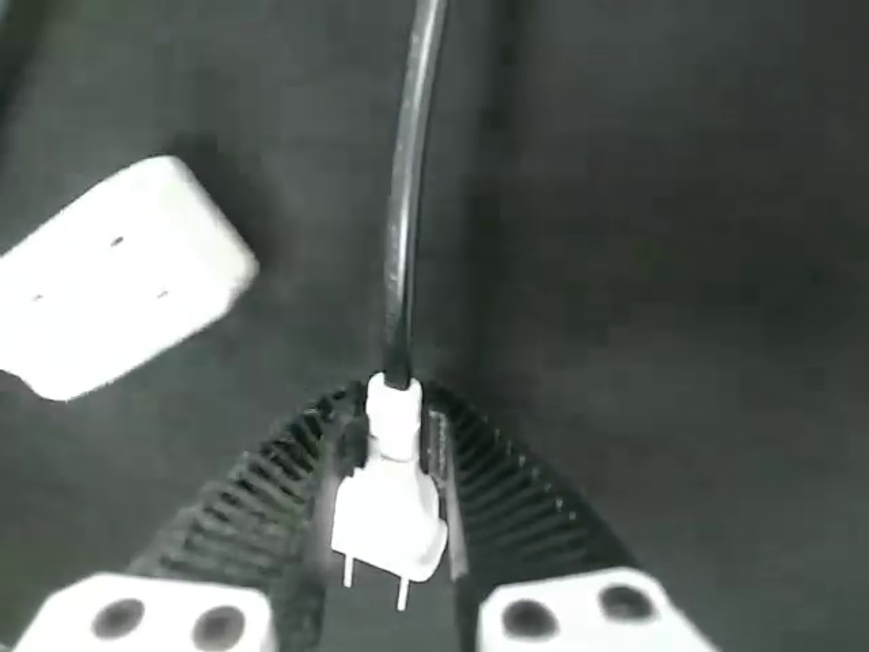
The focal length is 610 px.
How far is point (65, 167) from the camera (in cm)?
12.5
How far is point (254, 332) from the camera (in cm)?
14.1
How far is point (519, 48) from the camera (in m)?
0.111
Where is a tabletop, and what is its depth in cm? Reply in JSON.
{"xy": [679, 204], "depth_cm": 12.3}
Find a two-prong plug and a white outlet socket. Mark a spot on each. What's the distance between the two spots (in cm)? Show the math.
Two-prong plug: pixel (390, 514), depth: about 12.8 cm
White outlet socket: pixel (116, 272), depth: about 11.9 cm
Difference across the image: about 7.2 cm
Depth difference = 12.8 - 11.9 = 0.9 cm
Straight-line distance = sqrt(difference across the image^2 + depth difference^2) = sqrt(7.2^2 + 0.9^2) = 7.3 cm
